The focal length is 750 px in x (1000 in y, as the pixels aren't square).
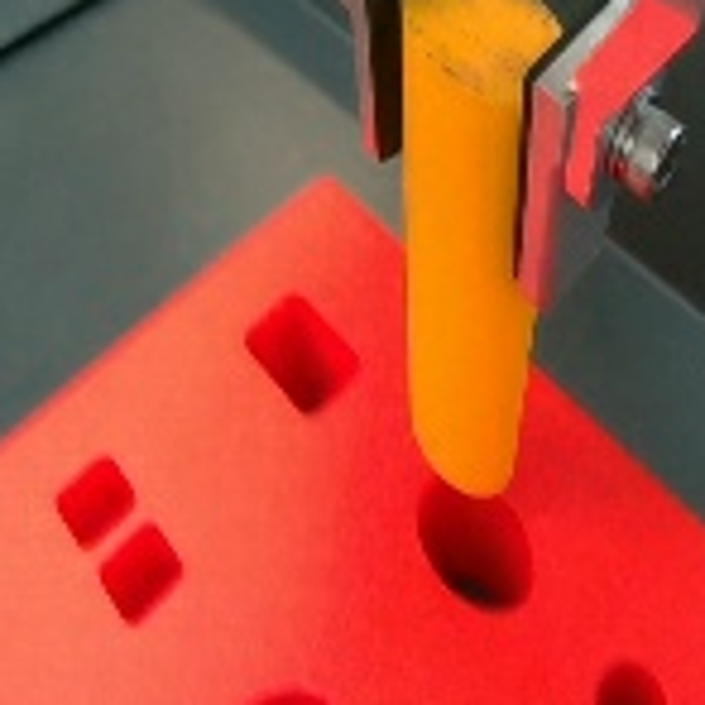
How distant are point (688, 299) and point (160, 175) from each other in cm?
25.0

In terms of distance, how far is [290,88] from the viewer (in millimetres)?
400

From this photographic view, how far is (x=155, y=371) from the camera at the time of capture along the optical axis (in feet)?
0.823

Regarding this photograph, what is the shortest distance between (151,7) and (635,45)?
1.315ft

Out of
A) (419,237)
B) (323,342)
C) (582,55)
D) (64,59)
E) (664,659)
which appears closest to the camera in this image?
(582,55)

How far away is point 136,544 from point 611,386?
18.0 centimetres

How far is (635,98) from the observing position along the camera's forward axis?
10.0 cm

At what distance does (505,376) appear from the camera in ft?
0.538

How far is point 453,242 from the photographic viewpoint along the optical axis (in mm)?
138

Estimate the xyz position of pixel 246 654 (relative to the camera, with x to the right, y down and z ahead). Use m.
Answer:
(-0.027, 0.060, 0.202)

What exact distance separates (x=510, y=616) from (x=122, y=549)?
0.111 meters

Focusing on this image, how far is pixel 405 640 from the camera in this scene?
0.199 metres

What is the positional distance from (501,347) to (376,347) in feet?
0.307

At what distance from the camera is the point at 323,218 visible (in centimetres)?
27.8

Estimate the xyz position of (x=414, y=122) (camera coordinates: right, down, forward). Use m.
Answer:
(0.011, -0.030, 0.130)

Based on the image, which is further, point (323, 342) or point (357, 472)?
point (323, 342)

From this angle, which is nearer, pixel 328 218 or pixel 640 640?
pixel 640 640

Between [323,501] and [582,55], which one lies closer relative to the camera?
[582,55]

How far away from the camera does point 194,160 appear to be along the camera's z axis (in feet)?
1.239

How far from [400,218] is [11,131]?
0.207m

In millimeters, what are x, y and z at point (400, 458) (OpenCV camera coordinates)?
(15, 24, 226)

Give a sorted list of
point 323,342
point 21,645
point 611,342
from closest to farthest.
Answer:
1. point 21,645
2. point 323,342
3. point 611,342

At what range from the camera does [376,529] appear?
21.5cm
